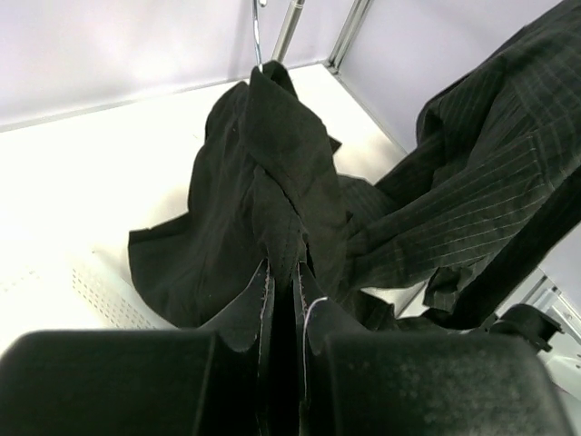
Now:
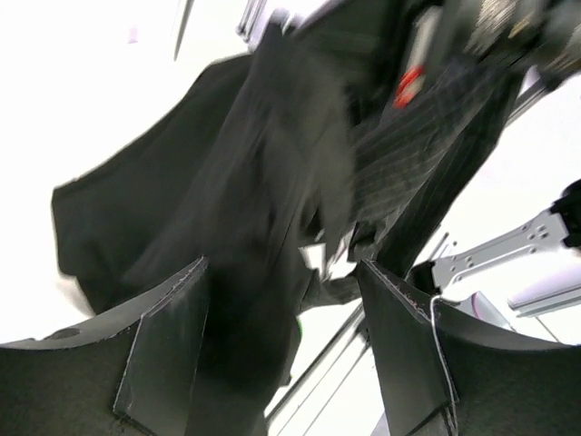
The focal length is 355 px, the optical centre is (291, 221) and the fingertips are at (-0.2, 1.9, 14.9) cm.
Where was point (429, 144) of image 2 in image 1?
[528, 189]
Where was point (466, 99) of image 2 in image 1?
[575, 141]
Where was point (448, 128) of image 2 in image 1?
[552, 172]
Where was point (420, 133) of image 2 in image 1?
[517, 177]
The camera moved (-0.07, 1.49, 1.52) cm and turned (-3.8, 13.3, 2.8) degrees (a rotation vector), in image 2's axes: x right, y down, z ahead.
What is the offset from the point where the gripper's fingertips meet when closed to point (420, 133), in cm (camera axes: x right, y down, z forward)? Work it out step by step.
Same point in image 1: (517, 177)
Lens distortion: small
Corrected for the turn = (517, 177) rotated by (3.8, -13.3, -2.8) degrees = (414, 151)
Disparity in y = 151 - 133 = 18 px
Pixels from centre = 151 - 221 = -70 px
Depth = (focal length × move down - pixels from centre × move ahead) / disparity = (355 × 1.49 - (-70) × 1.52) / 18 = (528.95 - (-106.4)) / 18 = 635.35 / 18 = 35.3 cm
Right of the camera = (x - centre x) × depth / focal length = (420 - 291) × 35.3 / 355 = 12.8 cm
Down from the camera = (y - centre y) × depth / focal length = (133 - 221) × 35.3 / 355 = -8.8 cm
Offset = (right, down, depth) - fingertips = (12.8, -8.8, 35.3) - (-0.2, 1.9, 14.9) = (13.0, -10.7, 20.4) cm
Would closing now pinch that exact spot? no
